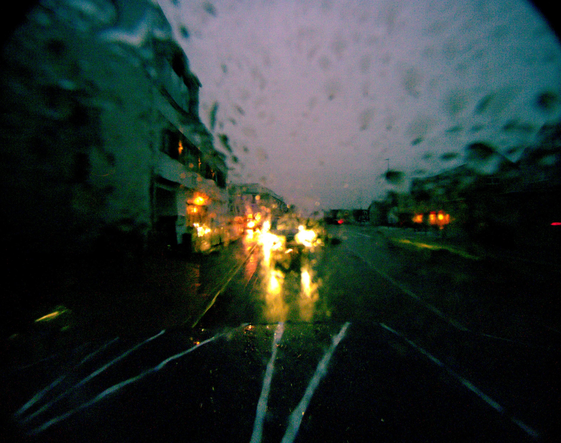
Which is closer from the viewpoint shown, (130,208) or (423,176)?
(130,208)

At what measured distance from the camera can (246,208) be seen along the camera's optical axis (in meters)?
59.0

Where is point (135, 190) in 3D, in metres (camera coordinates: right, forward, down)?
(-5.62, 7.58, -1.27)

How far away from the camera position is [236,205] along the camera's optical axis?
195 feet

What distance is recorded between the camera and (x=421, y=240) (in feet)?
41.1

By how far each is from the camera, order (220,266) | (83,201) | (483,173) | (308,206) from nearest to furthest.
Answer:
(220,266) → (83,201) → (308,206) → (483,173)

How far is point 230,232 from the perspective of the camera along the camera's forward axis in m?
12.9

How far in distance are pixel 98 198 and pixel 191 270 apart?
16.3 feet

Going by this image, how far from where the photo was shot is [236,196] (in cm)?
5942

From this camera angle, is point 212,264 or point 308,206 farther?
point 308,206

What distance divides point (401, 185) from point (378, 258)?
5439 cm

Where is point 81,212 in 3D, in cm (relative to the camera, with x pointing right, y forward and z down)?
(-791, 777, -45)

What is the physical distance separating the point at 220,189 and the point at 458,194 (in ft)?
127

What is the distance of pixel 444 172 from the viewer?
4569cm

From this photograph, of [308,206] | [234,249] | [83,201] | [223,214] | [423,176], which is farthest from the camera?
[423,176]

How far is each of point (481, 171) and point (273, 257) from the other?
42338 millimetres

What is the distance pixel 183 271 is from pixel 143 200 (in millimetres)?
3463

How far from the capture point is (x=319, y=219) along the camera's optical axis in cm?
3443

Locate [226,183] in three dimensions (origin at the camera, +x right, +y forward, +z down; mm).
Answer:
(-6010, 21365, -4394)

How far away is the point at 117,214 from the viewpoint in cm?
767

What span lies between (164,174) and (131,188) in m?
1.80

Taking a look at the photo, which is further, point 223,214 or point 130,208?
point 223,214

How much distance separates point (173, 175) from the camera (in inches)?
390
